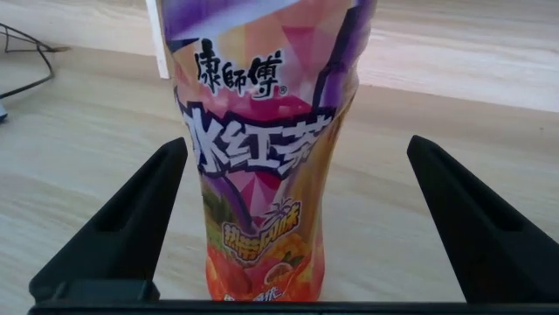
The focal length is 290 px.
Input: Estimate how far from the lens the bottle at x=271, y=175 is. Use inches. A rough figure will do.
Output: 3 in.
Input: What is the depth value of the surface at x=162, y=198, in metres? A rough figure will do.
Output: 0.09 m.
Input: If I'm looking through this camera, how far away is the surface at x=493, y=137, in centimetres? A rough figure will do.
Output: 34 cm.
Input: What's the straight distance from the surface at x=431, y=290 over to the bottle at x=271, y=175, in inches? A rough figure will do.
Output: 6 in.
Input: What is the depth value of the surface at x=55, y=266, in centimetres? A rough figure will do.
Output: 6 cm.
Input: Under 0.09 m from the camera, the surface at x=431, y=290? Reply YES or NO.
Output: NO.
